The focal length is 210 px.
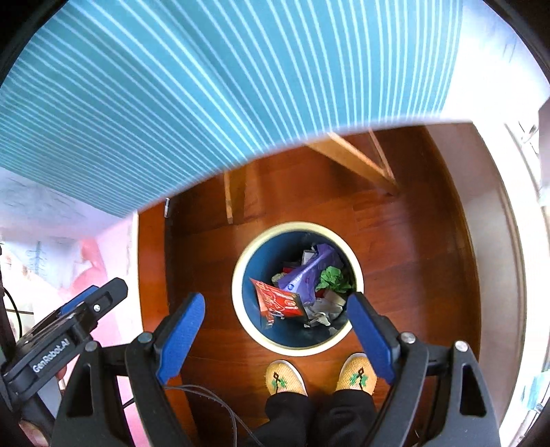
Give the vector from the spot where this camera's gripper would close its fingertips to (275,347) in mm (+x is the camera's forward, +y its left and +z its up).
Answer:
(212, 4, -161)

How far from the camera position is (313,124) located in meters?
0.086

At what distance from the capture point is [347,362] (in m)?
0.498

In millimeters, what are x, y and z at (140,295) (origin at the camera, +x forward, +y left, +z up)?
(472, 373, -159)

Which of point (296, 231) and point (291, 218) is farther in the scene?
point (291, 218)

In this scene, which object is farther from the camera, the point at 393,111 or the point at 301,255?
the point at 301,255

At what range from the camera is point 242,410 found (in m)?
0.582

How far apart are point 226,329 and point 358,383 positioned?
458mm

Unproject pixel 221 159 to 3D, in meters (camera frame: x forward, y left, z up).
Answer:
(0.100, 0.028, 0.040)

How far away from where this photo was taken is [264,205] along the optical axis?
0.690 m

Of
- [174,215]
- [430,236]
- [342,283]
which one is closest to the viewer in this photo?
[342,283]

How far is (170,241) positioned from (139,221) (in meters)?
0.302

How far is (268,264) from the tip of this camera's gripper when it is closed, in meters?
0.352

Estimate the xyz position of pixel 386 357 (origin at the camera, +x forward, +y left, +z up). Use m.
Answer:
(0.066, -0.044, -0.048)

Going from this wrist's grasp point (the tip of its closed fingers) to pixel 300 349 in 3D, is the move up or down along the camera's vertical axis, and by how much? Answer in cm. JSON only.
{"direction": "down", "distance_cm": 16.0}

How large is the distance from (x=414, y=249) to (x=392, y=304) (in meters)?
0.170

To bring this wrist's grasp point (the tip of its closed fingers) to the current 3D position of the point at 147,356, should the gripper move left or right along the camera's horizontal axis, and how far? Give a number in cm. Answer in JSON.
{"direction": "left", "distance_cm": 5.1}

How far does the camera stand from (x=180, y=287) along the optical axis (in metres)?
0.754

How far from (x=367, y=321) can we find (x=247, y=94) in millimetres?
109

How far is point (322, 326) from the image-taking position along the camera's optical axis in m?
0.444

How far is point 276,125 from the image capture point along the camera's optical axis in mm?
84

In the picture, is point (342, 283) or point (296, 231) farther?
point (342, 283)

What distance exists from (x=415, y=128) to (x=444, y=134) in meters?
0.183

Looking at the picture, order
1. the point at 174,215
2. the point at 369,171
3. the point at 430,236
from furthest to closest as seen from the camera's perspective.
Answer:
1. the point at 174,215
2. the point at 430,236
3. the point at 369,171

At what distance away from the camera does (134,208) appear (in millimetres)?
130

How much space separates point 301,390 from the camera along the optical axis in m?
0.493

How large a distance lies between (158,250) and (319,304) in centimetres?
49.7
